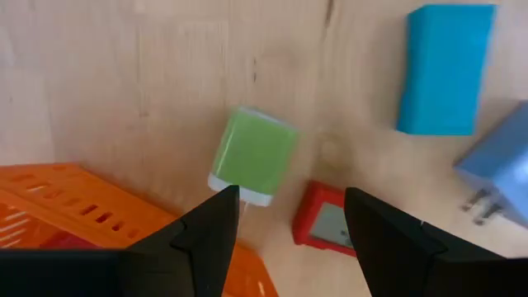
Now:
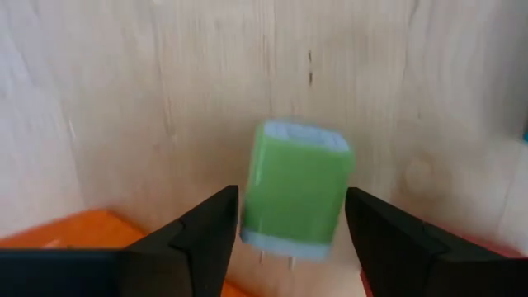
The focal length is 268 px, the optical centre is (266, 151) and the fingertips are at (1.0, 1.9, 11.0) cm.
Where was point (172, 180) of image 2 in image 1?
[142, 149]
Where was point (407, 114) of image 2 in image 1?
[321, 107]
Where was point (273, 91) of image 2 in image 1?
[227, 86]
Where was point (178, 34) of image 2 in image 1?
[156, 40]
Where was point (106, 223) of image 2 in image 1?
[79, 176]
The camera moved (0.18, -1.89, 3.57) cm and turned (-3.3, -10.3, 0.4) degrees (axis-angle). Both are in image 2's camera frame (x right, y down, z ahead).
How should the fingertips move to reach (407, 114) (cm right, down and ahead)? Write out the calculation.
In image 1: (321, 107)
Lens distortion: small
Corrected for the turn = (321, 107) rotated by (3.3, 10.3, -0.4) degrees = (374, 87)
Shift in x = 374 - 407 = -33 px
Pixels from centre = 374 - 266 = 108 px
Depth = (focal length * move right - pixels from centre * move ahead) / shift = (268 * 0.18 - 108 * 3.57) / (-33) = (48.24 - 385.56) / (-33) = -337.32 / (-33) = 10.2 cm
Right of the camera = (x - centre x) * depth / focal length = (407 - 266) * 10.2 / 268 = 5.4 cm
Down from the camera = (y - centre y) * depth / focal length = (114 - 151) * 10.2 / 268 = -1.4 cm
Offset = (right, down, depth) - fingertips = (5.4, -1.4, 10.2) - (1.0, 1.9, 11.0) = (4.4, -3.3, -0.8) cm
Between the fingers? no
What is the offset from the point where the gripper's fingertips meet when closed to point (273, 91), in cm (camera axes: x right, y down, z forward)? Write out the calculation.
In image 1: (227, 86)
Lens distortion: small
Corrected for the turn = (227, 86) rotated by (3.3, 10.3, -0.4) degrees = (275, 70)
Shift in y = 70 - 91 = -21 px
Pixels from centre = 70 - 151 = -81 px
Depth = (focal length * move down - pixels from centre * move ahead) / shift = (268 * (-1.89) - (-81) * 3.57) / (-21) = (-506.52 - (-289.17)) / (-21) = -217.35 / (-21) = 10.3 cm
Right of the camera = (x - centre x) * depth / focal length = (273 - 266) * 10.3 / 268 = 0.3 cm
Down from the camera = (y - centre y) * depth / focal length = (91 - 151) * 10.3 / 268 = -2.3 cm
Offset = (right, down, depth) - fingertips = (0.3, -2.3, 10.3) - (1.0, 1.9, 11.0) = (-0.7, -4.2, -0.7) cm
Between the fingers? no
